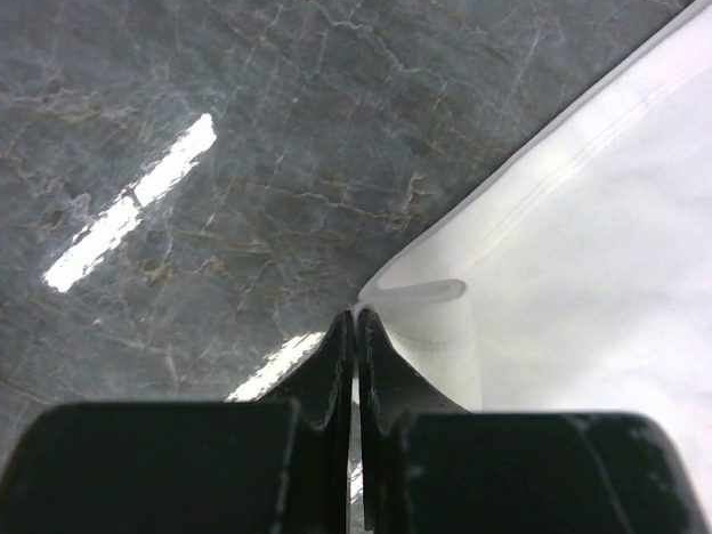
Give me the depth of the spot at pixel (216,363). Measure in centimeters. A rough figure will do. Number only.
17
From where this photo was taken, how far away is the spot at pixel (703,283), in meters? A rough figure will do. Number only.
0.20
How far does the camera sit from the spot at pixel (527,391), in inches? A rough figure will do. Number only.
8
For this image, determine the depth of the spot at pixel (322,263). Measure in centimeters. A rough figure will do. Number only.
17
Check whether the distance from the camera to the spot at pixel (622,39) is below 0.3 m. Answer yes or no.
Yes.
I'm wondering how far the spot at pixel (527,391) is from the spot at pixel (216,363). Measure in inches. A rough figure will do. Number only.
5
